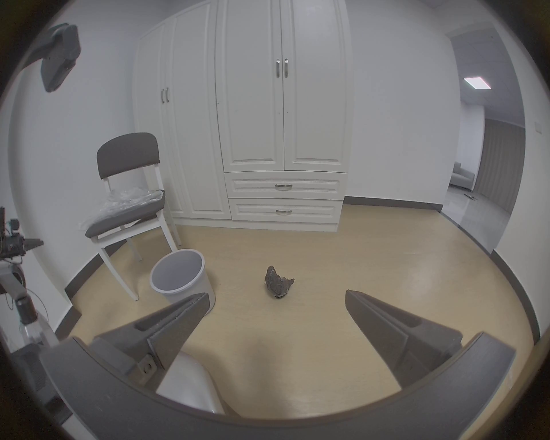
Which object, the surface at (305, 285) or the surface at (183, 243), has more distance to the camera?

The surface at (183, 243)

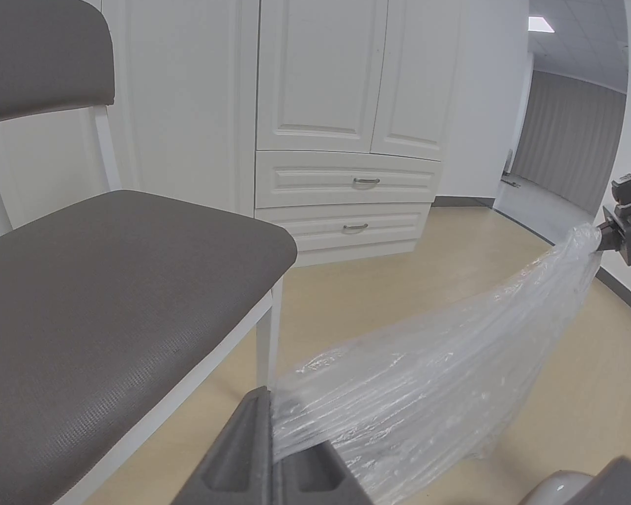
Which object, the surface at (184, 185) or the surface at (420, 181), has more distance to the camera?

The surface at (420, 181)

